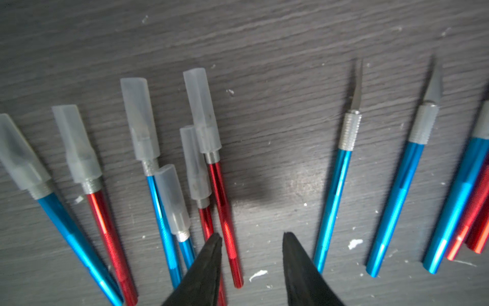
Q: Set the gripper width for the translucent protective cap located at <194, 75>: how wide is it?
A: 0.011 m.
